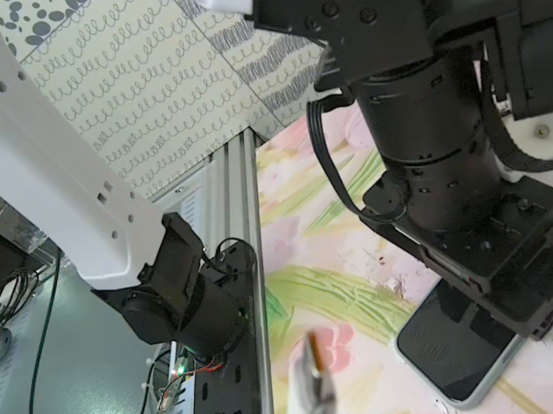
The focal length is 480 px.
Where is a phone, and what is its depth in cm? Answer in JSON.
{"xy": [455, 343], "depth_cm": 33.2}
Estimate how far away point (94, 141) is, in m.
0.699
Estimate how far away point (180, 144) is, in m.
0.718
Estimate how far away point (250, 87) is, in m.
0.672
